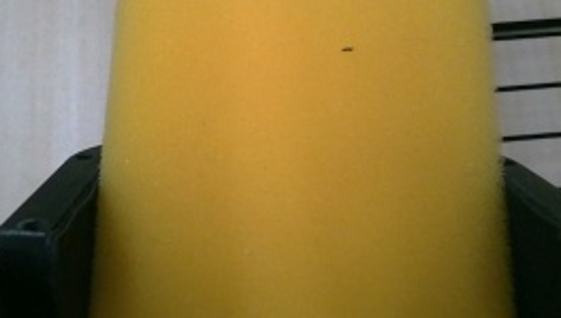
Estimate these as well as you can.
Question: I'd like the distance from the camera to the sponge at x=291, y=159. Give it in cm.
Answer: 7.8

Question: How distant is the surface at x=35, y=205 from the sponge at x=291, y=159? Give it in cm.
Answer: 4.1

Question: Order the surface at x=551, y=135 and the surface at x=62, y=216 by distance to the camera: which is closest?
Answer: surface at x=62, y=216

